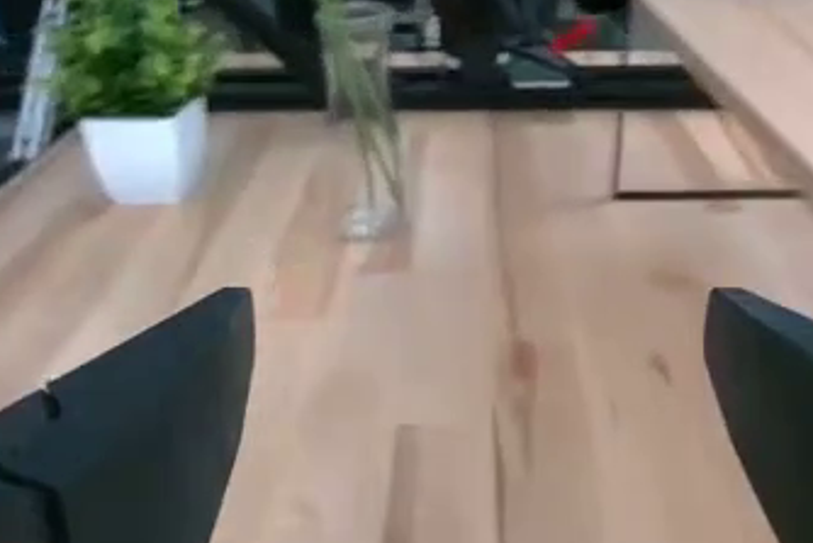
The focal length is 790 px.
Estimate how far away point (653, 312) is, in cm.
43.3
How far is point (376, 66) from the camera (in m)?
0.48
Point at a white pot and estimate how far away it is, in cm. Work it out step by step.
Location: (147, 149)
Edge pixels: (94, 166), (204, 149)
Size in the image = sqrt((204 - 94)**2 + (166 - 149)**2) = 111 px
True size ~ 7.6 cm
Depth = focal length * true size / size in the image = 790 * 7.6 / 111 = 54.1 cm
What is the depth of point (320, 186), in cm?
58.4
